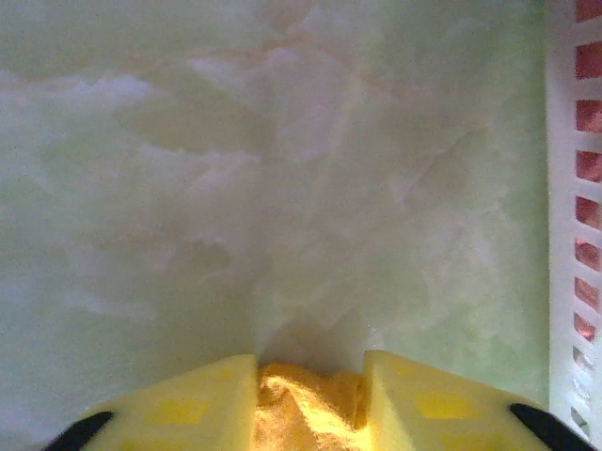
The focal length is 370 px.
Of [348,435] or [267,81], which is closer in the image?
[267,81]

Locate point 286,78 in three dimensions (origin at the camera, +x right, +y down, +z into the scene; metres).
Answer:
(-0.004, -0.031, 0.078)

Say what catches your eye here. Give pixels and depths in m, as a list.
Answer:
- orange cloth (306, 409): 0.097 m

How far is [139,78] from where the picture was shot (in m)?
0.071

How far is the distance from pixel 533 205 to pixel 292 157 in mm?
72

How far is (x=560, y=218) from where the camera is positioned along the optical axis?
0.295 ft

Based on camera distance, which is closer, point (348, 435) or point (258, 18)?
point (258, 18)

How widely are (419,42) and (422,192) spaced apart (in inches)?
1.38

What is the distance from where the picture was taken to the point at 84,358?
3.27 inches

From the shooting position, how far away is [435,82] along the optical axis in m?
0.086

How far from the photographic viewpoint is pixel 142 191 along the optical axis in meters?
0.077

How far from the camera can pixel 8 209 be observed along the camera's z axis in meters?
0.071

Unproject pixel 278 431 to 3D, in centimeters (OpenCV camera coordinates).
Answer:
(-0.7, 5.6, 9.9)

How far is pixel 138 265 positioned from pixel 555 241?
102 mm

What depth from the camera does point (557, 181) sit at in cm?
8.8

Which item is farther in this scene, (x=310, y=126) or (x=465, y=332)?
(x=465, y=332)

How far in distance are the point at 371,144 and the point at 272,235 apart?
1.25 inches

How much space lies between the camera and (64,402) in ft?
0.278
